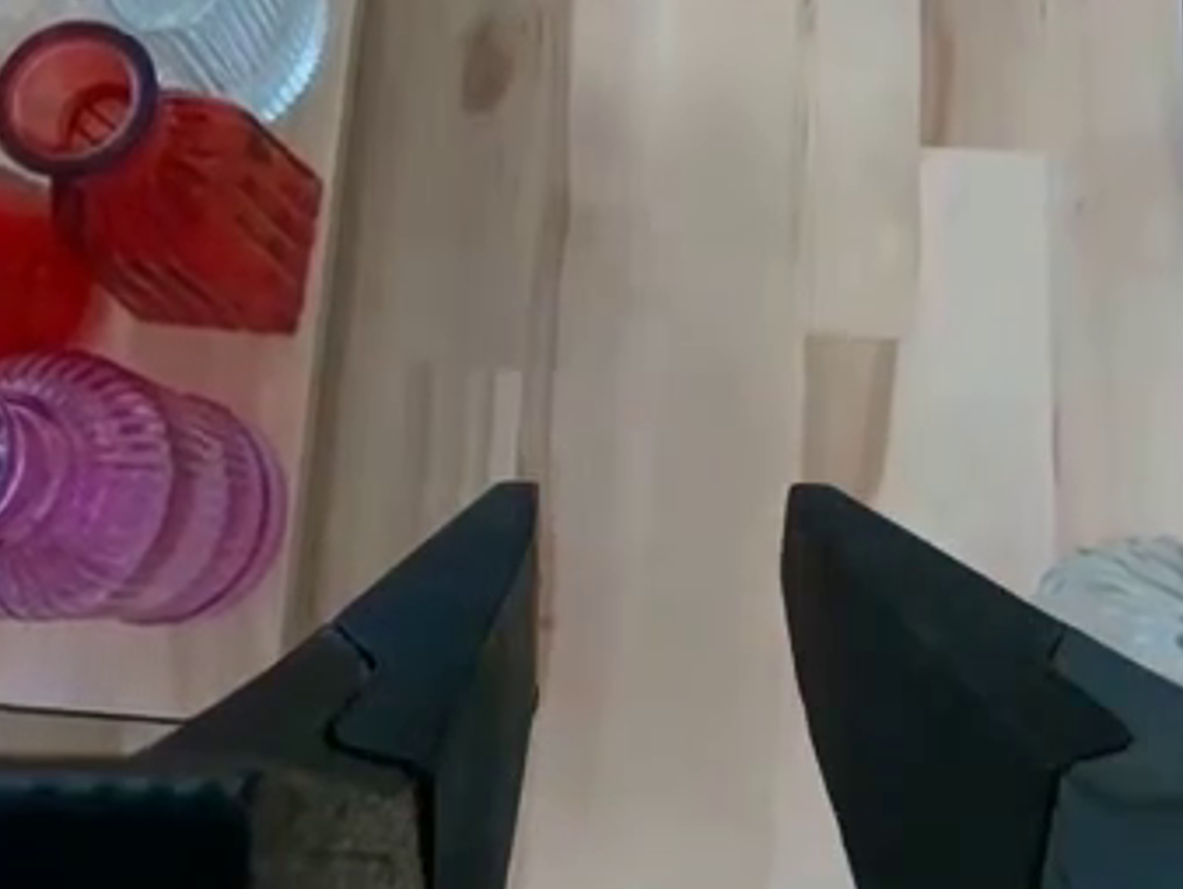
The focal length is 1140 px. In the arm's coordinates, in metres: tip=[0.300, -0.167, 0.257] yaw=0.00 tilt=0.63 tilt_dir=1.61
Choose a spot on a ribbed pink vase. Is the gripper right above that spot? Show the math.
Ribbed pink vase: at (71, 484)
Spot straight below the gripper: (638, 627)
Offset right in the image ≈ -0.118 m
Offset up in the image ≈ 0.024 m
Image right, in the arm's axes = (cos(yaw), sin(yaw)) = (cos(0.00), sin(0.00)) = (1.000, 0.000)
Image up, in the arm's axes = (-sin(yaw), cos(yaw)) = (0.000, 1.000)
Move = offset right × image right + offset up × image up = -0.118 × (1.000, 0.000) + 0.024 × (0.000, 1.000) = (-0.118, 0.024) m
New position = tip + move = (0.300, -0.167) + (-0.118, 0.024) = (0.182, -0.143) m
Distance to move = √((-0.118)² + 0.024²) = 0.120 m
Lined up (within 0.02 m)? 0.120 ≥ 0.02, so no
